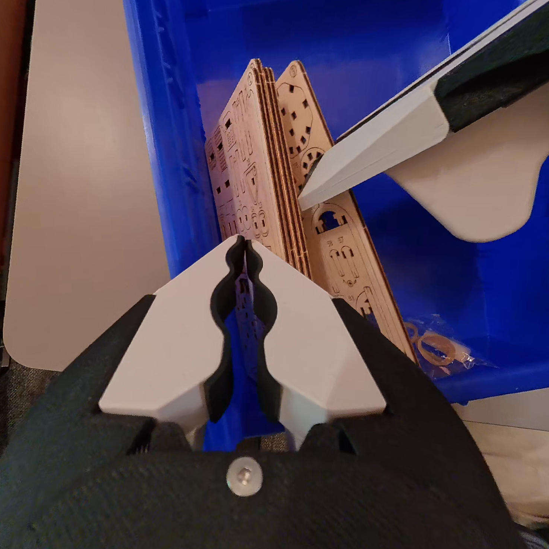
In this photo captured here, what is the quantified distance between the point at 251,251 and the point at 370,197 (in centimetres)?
13.3

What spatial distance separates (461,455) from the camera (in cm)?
6.1

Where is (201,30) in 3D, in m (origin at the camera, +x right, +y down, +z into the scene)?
(-0.052, -0.171, 0.204)

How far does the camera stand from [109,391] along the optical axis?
65 millimetres

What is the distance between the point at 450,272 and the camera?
0.231m

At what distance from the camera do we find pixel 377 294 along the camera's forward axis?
0.446 ft

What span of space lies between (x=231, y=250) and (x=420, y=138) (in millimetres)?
73

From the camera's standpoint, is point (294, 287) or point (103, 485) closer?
point (103, 485)

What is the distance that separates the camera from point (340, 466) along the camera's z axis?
0.053m

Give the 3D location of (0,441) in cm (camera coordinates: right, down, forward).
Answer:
(-85.3, 51.6, 86.9)

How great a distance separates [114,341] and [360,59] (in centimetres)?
24.2

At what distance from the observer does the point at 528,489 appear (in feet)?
1.153

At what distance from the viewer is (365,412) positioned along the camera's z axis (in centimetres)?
6.6

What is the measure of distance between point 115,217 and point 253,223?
12.2 cm

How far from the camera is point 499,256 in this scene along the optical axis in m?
0.218

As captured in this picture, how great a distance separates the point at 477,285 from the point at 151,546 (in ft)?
0.838

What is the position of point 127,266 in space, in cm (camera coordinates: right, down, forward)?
(-10.8, -0.6, 21.1)

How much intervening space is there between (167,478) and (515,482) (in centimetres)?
45.0

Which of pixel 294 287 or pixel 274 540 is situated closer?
pixel 274 540

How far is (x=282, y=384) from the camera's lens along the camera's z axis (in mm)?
70
